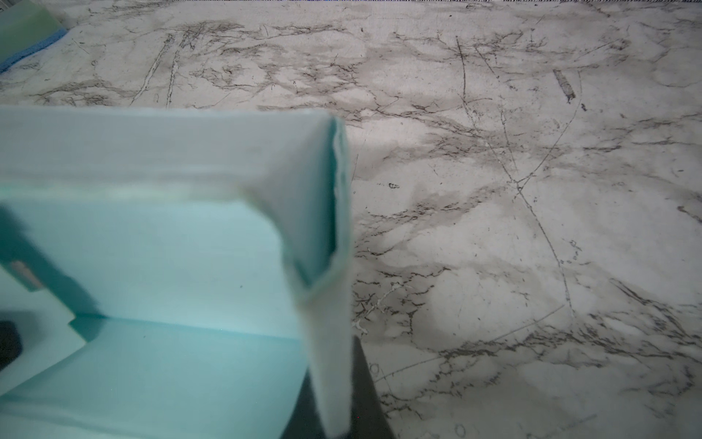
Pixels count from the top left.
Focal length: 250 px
Let me know the depth of the spot at pixel <561, 355>. Answer in centimetres. Roughly is fine. Answer in JSON.
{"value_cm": 15}
Which of the spot at pixel <525, 129> or the spot at pixel <586, 333> is the shorter distance from the camera? Answer in JSON.
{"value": "spot at pixel <586, 333>"}
What distance is there between the spot at pixel <337, 57> and the spot at pixel <347, 387> in centimetres? Roughly is fine. Answer in JSON.
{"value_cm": 31}
So which is further, the spot at pixel <347, 387> or the spot at pixel <609, 332>? Answer in JSON.
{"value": "spot at pixel <609, 332>"}
